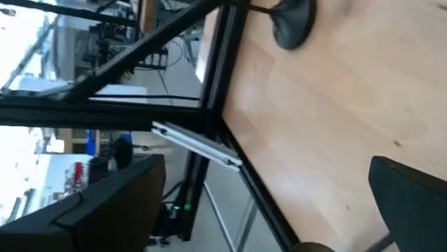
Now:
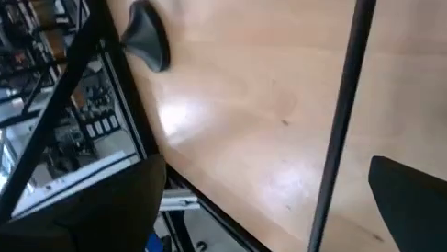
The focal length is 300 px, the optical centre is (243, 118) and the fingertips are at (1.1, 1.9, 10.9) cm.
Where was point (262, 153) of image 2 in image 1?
[352, 156]
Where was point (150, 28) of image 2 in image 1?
[305, 11]
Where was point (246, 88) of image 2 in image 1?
[373, 101]
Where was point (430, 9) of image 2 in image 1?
out of view
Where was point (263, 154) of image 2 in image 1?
[352, 158]
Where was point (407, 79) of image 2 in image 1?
out of view
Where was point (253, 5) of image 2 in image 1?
[432, 45]
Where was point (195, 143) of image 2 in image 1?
[275, 118]
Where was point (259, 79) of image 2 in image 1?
[393, 100]
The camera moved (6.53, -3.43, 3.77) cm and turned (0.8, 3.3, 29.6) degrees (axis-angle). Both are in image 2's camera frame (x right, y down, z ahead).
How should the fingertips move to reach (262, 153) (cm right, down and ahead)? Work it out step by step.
Match in image 1: (352, 156)
Lens distortion: small
Without the rotation = (352, 156) rotated by (-0.8, -3.3, -29.6) degrees = (339, 106)
Parallax in x = 339 - 262 = 77 px
Pixels from centre = 339 - 243 = 96 px
Depth = (focal length × move right - pixels from centre × move ahead) / parallax = (300 × 6.53 - 96 × 3.77) / 77 = (1959 - 361.92) / 77 = 1597.08 / 77 = 20.7 cm
Right of the camera = (x - centre x) × depth / focal length = (262 - 243) × 20.7 / 300 = 1.3 cm
Down from the camera = (y - centre y) × depth / focal length = (153 - 118) × 20.7 / 300 = 2.4 cm
From the fingertips = (right, down, depth) - fingertips = (1.3, 2.4, 20.7) - (1.1, 1.9, 10.9) = (0.2, 0.5, 9.8) cm
Between the fingers? no
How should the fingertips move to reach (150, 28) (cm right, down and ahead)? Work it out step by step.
Match in image 1: (305, 11)
Lens distortion: small
Without the rotation = (305, 11) rotated by (-0.8, -3.3, -29.6) degrees = (229, 4)
Parallax in x = 229 - 150 = 79 px
Pixels from centre = 229 - 243 = -14 px
Depth = (focal length × move right - pixels from centre × move ahead) / parallax = (300 × 6.53 - (-14) × 3.77) / 79 = (1959 - (-52.78)) / 79 = 2011.78 / 79 = 25.5 cm
Right of the camera = (x - centre x) × depth / focal length = (150 - 243) × 25.5 / 300 = -7.9 cm
Down from the camera = (y - centre y) × depth / focal length = (28 - 118) × 25.5 / 300 = -7.7 cm
From the fingertips = (right, down, depth) - fingertips = (-7.9, -7.7, 25.5) - (1.1, 1.9, 10.9) = (-9.0, -9.6, 14.6) cm
Between the fingers? no
